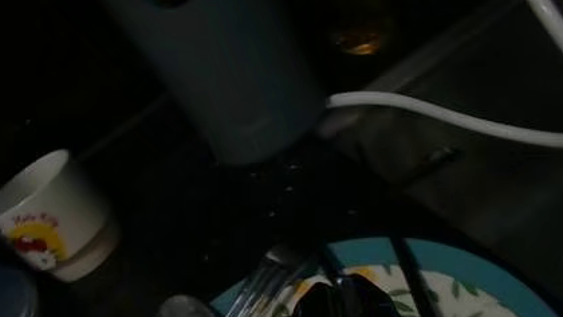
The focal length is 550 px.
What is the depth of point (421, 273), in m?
0.255
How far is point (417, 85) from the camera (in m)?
0.477
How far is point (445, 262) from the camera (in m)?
0.252
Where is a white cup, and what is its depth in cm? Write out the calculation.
Pixel: (46, 215)
Edges: (17, 253), (95, 191)
Span in the image = sqrt((95 - 17)^2 + (253 - 191)^2) = 100 px
Physical span: about 7.4 cm
Depth = focal length * physical span / span in the image = 550 * 7.4 / 100 = 40.7 cm
